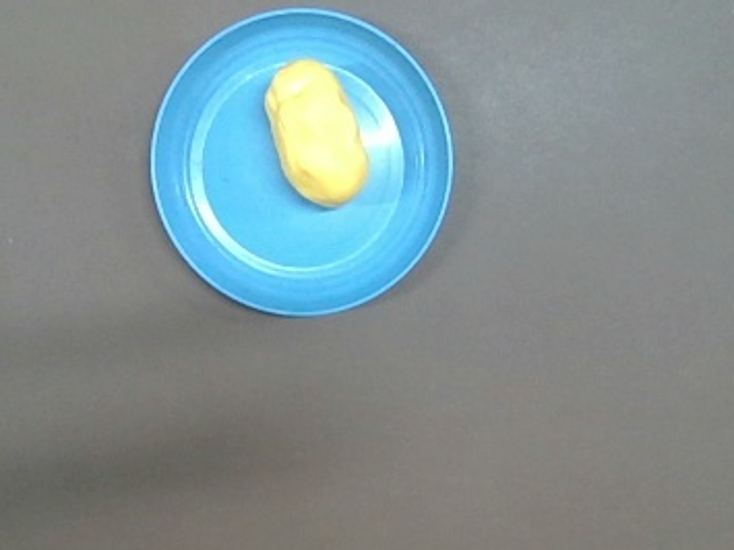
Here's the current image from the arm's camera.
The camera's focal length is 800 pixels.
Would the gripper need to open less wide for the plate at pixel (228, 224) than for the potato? no
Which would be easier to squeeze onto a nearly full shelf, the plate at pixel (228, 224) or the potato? the potato
